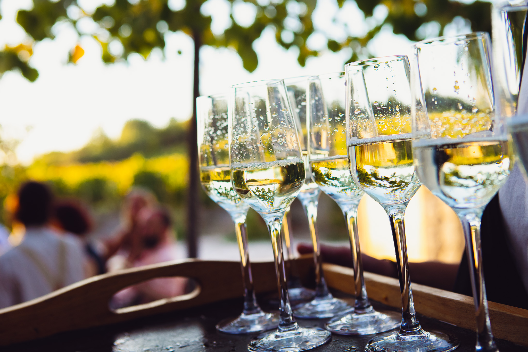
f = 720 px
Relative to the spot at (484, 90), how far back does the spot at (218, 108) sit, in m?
around 0.213 m
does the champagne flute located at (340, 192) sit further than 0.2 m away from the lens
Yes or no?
yes
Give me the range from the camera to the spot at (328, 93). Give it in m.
around 0.616 m
